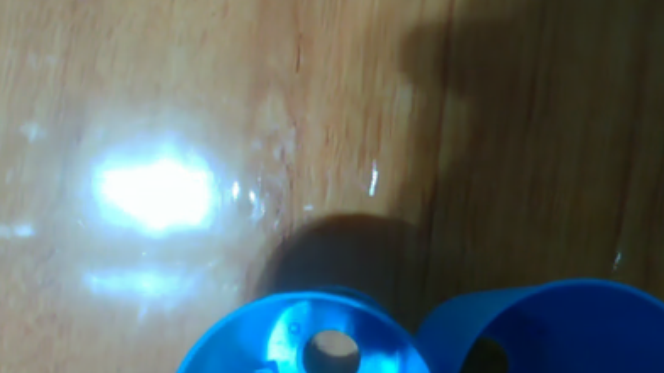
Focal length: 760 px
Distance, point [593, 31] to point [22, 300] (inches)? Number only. 10.2
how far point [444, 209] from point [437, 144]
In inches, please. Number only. 1.1
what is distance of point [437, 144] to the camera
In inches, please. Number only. 12.6
